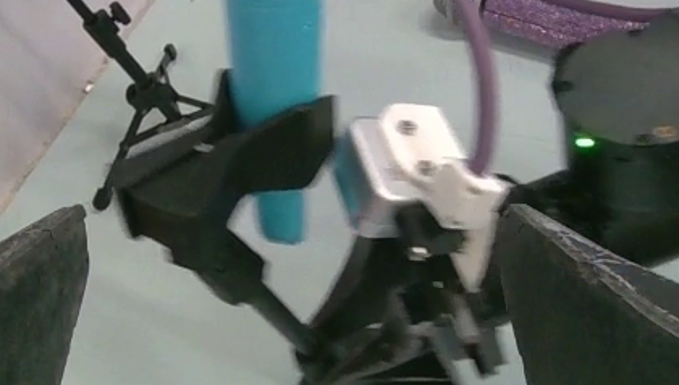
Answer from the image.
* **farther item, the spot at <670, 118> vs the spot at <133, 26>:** The spot at <133, 26>.
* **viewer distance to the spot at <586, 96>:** 261 millimetres.
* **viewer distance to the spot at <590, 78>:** 264 millimetres.
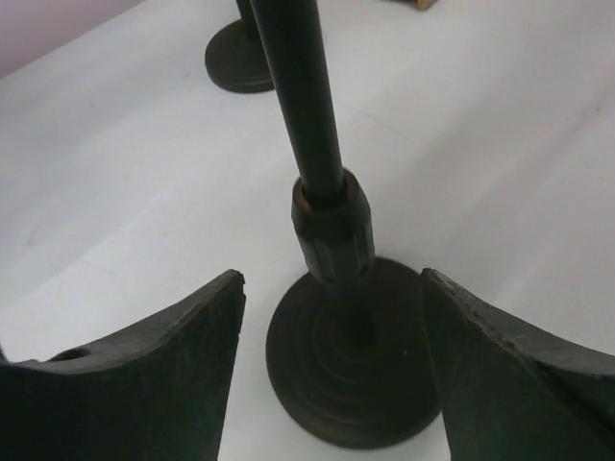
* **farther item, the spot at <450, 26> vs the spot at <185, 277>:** The spot at <450, 26>.
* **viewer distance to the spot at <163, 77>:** 417 millimetres.
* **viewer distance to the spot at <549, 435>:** 58 millimetres.
